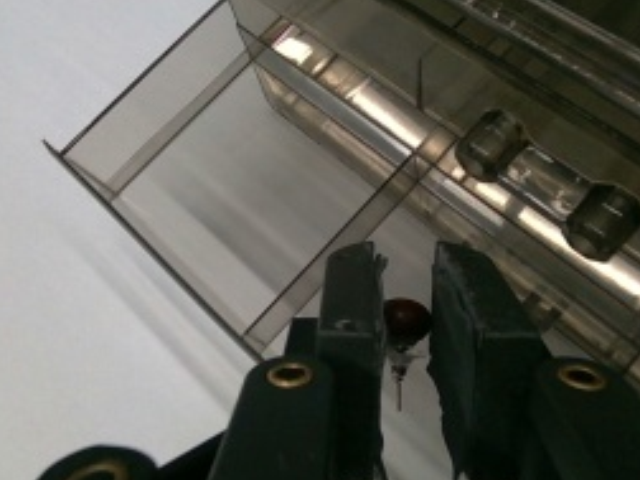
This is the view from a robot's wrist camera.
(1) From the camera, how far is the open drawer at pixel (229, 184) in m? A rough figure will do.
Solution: 0.21 m
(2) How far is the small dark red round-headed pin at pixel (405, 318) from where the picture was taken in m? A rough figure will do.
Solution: 0.09 m
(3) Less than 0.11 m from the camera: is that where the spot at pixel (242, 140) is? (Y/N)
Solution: N
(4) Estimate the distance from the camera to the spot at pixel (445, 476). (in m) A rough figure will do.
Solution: 0.16 m
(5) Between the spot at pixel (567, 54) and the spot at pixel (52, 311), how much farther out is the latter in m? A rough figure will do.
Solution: 0.12 m
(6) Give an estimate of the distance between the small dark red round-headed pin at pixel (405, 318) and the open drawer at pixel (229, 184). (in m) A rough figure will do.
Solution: 0.14 m
